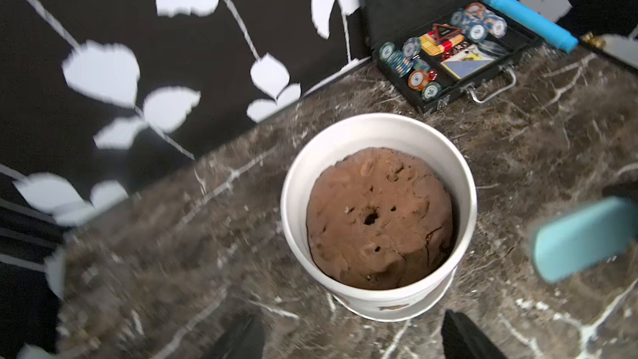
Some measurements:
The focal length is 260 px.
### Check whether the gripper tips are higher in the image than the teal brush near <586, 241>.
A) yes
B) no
B

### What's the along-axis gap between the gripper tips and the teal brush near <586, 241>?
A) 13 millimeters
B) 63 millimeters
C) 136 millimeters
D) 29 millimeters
B

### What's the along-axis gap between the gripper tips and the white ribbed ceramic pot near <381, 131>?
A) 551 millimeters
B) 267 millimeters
B

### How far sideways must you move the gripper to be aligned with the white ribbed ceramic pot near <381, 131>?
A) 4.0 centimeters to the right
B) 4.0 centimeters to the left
A

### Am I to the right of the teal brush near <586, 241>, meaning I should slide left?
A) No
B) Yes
A

